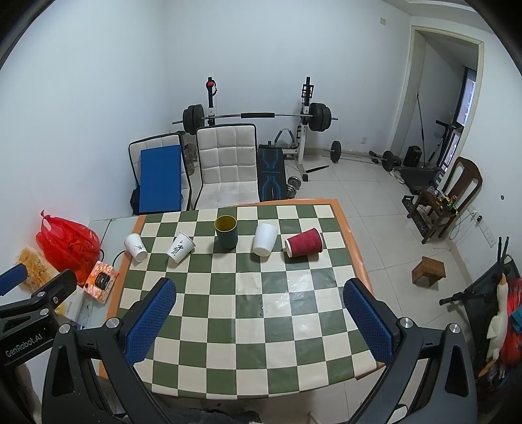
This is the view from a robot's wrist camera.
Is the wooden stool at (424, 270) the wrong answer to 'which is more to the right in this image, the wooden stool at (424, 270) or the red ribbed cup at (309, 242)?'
no

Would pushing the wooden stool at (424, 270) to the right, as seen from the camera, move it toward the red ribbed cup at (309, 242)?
no

